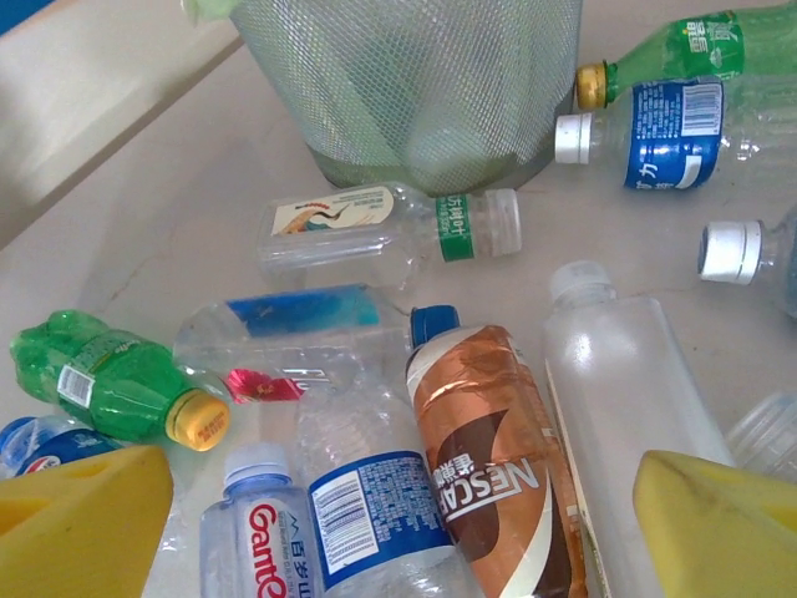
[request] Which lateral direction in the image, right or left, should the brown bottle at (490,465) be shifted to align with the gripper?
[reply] left
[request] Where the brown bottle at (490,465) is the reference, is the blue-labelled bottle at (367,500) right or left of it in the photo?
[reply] left
